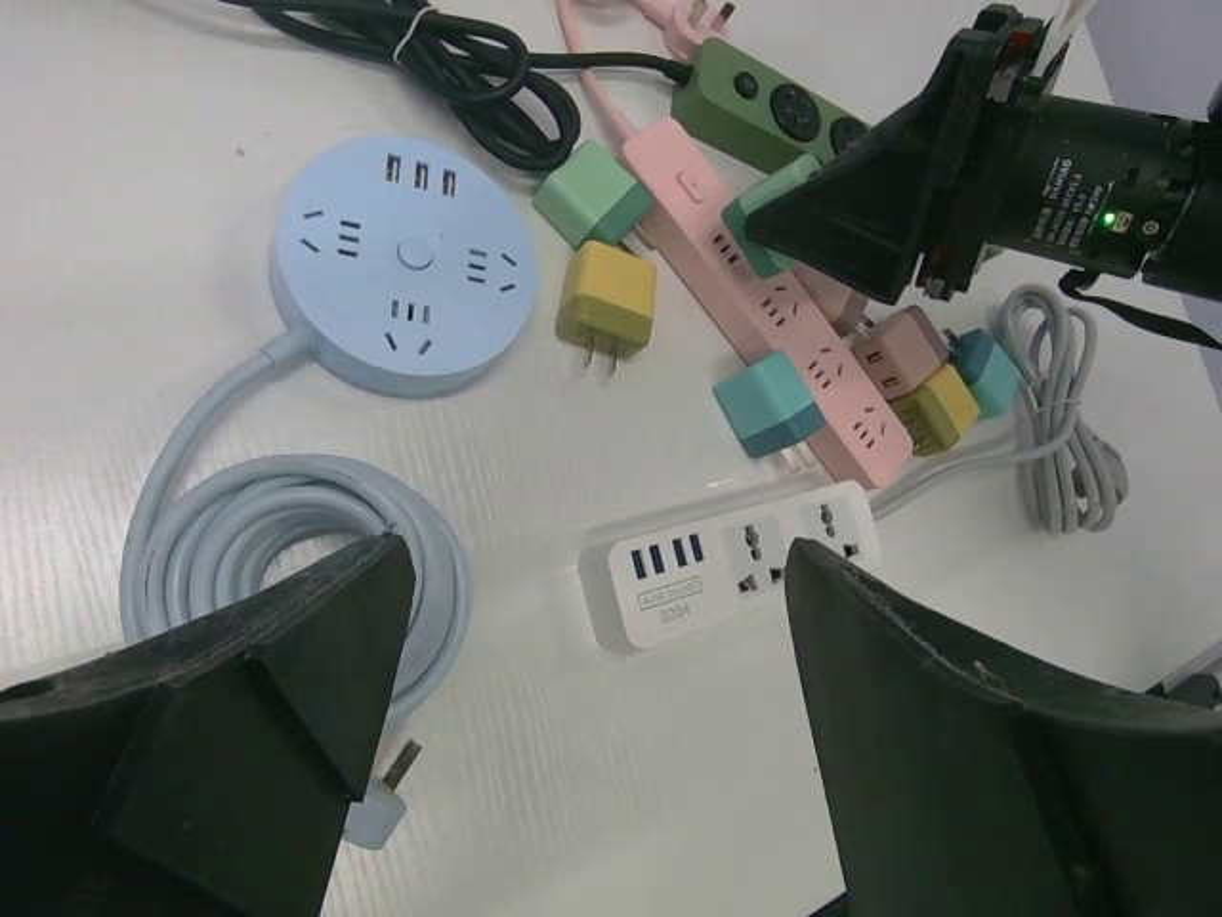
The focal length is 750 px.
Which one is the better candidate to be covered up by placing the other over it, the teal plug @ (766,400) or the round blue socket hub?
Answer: the teal plug
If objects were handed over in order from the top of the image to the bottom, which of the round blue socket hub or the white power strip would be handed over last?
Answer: the white power strip
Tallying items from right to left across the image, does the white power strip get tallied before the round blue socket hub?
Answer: yes
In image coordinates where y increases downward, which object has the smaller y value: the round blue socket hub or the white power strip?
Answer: the round blue socket hub
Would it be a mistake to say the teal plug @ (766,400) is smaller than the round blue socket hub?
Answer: no
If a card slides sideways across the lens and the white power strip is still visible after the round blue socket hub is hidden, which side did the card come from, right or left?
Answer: left
